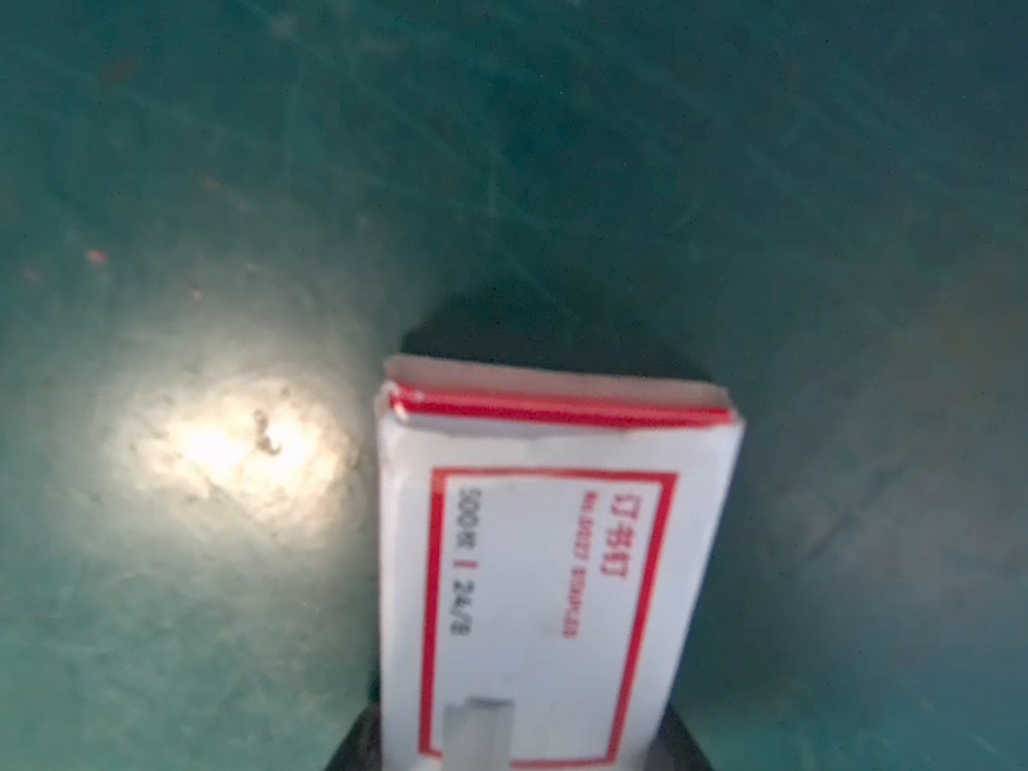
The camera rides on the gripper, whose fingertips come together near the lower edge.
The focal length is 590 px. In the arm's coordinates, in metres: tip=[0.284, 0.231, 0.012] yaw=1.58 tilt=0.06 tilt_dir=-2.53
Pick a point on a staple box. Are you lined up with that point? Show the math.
Staple box: pixel (544, 606)
Going straight down, the gripper lands at: (492, 733)
Offset right in the picture ≈ 0.006 m
Offset up in the picture ≈ 0.034 m
Picture right, in the arm's axes = (cos(yaw), sin(yaw)) = (cos(1.58), sin(1.58)) = (-0.009, 1.000)
Picture up, in the arm's axes = (-sin(yaw), cos(yaw)) = (-1.000, -0.009)
Move = offset right × picture right + offset up × picture up = 0.006 × (-0.009, 1.000) + 0.034 × (-1.000, -0.009) = (-0.034, 0.006) m
Goal = tip + move = (0.284, 0.231) + (-0.034, 0.006) = (0.250, 0.237) m
Distance to move = √((-0.034)² + 0.006²) = 0.035 m
Lined up (within 0.02 m)? 0.035 ≥ 0.02, so no
